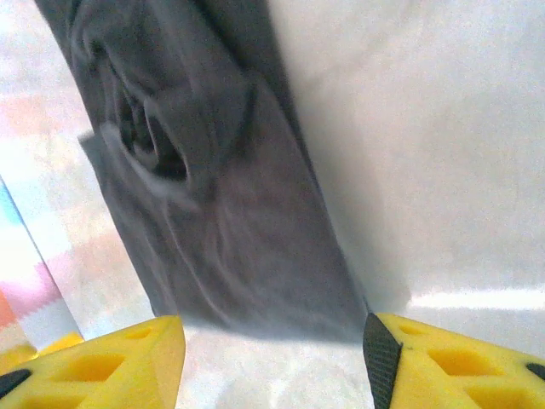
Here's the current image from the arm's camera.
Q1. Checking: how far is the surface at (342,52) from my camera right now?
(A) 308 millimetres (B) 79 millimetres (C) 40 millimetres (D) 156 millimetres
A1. D

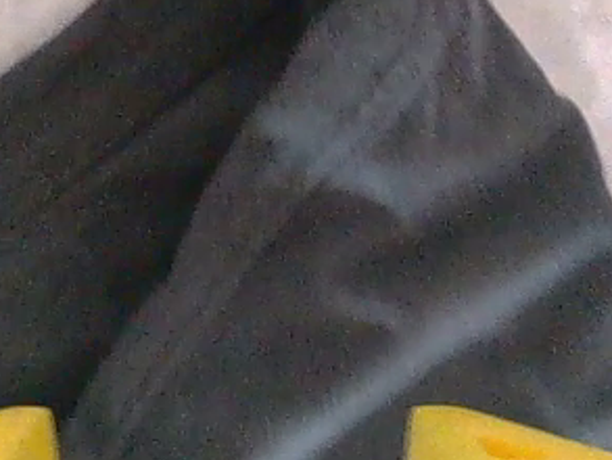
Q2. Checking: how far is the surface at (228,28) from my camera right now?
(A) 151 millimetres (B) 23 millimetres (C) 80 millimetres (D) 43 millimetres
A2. A

